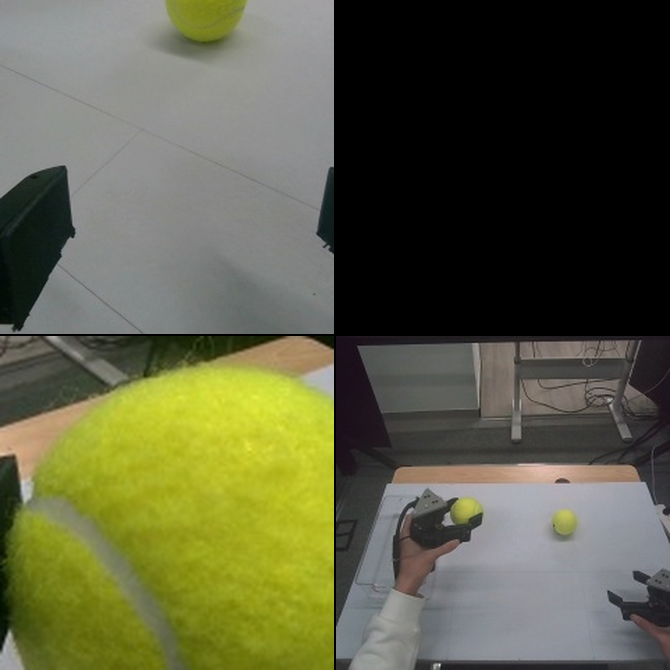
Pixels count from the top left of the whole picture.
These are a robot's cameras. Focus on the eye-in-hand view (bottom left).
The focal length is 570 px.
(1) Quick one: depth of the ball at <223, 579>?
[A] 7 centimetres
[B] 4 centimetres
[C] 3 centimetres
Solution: A
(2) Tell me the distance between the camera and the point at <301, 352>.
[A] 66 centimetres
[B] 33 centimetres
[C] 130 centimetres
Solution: A
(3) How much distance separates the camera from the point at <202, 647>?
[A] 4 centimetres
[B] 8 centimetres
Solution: B
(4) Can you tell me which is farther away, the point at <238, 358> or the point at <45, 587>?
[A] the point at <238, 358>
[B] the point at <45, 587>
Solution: A
